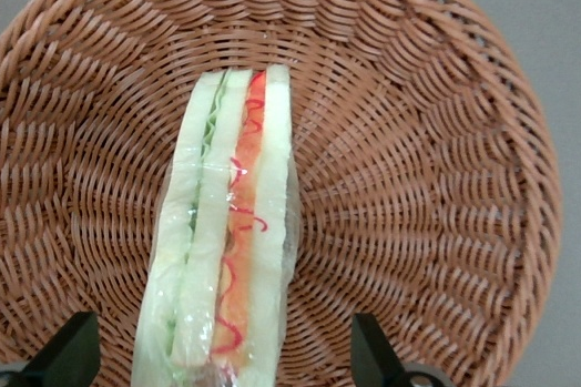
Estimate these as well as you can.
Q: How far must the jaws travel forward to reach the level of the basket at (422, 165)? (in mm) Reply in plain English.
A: Depth-wise, along the approach, the basket at (422, 165) lies in front of the fingers by 80 mm.
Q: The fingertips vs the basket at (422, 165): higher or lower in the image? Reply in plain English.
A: The fingertips are lower in the image.
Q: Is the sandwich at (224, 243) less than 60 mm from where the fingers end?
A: Yes
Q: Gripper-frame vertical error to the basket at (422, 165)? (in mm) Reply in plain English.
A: The TCP, moving up or down in the end effector's frame to center on the basket at (422, 165), needs to go 49 mm up.
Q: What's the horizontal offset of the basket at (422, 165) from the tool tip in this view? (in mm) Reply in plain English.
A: The left-right offset of the basket at (422, 165) with respect to the end effector is 102 mm right.
